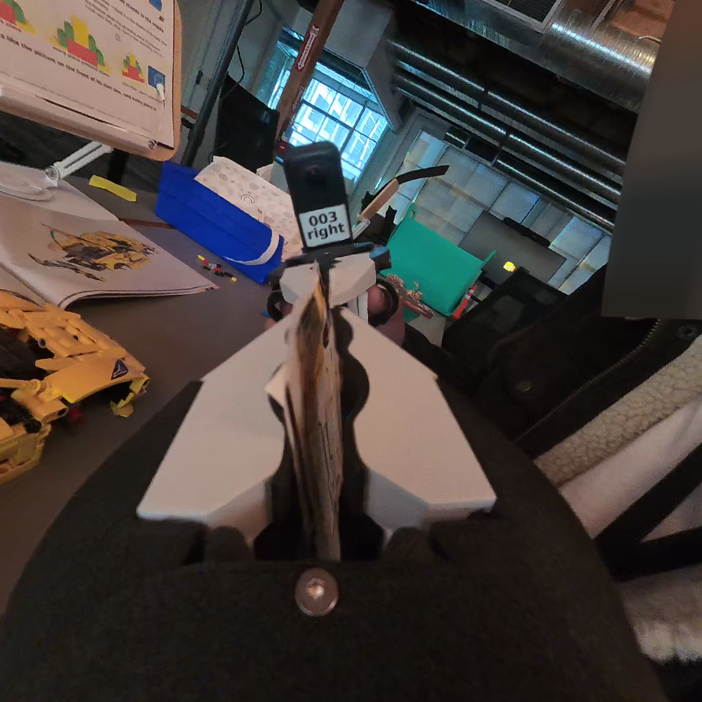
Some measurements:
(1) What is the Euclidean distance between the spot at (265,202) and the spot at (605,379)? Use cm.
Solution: 67.9
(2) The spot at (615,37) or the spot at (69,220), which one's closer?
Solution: spot at (69,220)
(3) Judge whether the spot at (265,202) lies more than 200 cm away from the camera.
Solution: Nope
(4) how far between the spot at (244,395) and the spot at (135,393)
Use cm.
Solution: 21.1
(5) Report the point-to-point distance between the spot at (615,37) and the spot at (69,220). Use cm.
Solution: 390.6
